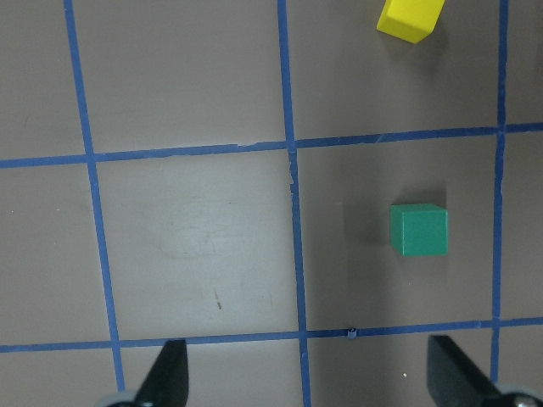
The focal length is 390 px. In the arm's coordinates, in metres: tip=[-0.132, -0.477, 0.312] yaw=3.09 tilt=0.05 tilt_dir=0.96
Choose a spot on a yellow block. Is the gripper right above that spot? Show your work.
Yellow block: pixel (410, 20)
Spot straight below the gripper: (291, 212)
Error right in the picture ≈ 0.117 m
Error up in the picture ≈ 0.202 m
Picture right, in the arm's axes = (cos(yaw), sin(yaw)) = (cos(3.09), sin(3.09)) = (-0.999, 0.052)
Picture up, in the arm's axes = (-sin(yaw), cos(yaw)) = (-0.052, -0.999)
Move = error right × picture right + error up × picture up = 0.117 × (-0.999, 0.052) + 0.202 × (-0.052, -0.999) = (-0.127, -0.196) m
Target = tip + move = (-0.132, -0.477) + (-0.127, -0.196) = (-0.259, -0.673) m
Length of the move = √((-0.127)² + (-0.196)²) = 0.234 m
Lined up (within 0.02 m)? 0.234 ≥ 0.02, so no
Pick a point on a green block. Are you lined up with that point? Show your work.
Green block: pixel (419, 225)
Spot straight below the gripper: (291, 212)
Error right in the picture ≈ 0.137 m
Error up in the picture ≈ -0.006 m
Picture right, in the arm's axes = (cos(yaw), sin(yaw)) = (cos(3.09), sin(3.09)) = (-0.999, 0.052)
Picture up, in the arm's axes = (-sin(yaw), cos(yaw)) = (-0.052, -0.999)
Move = error right × picture right + error up × picture up = 0.137 × (-0.999, 0.052) + (-0.006) × (-0.052, -0.999) = (-0.137, 0.013) m
Target = tip + move = (-0.132, -0.477) + (-0.137, 0.013) = (-0.269, -0.464) m
Length of the move = √((-0.137)² + 0.013²) = 0.138 m
Lined up (within 0.02 m)? 0.138 ≥ 0.02, so no
